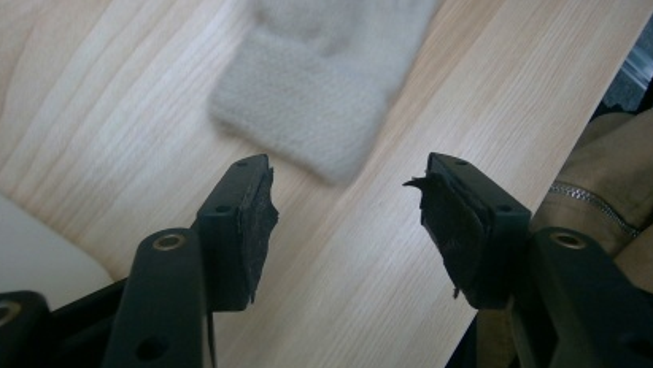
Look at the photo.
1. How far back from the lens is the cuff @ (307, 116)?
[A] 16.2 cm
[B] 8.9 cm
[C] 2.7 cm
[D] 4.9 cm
A
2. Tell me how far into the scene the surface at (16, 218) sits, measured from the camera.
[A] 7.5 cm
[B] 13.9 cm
B
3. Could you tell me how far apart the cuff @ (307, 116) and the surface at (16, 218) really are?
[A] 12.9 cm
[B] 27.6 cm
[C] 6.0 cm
A
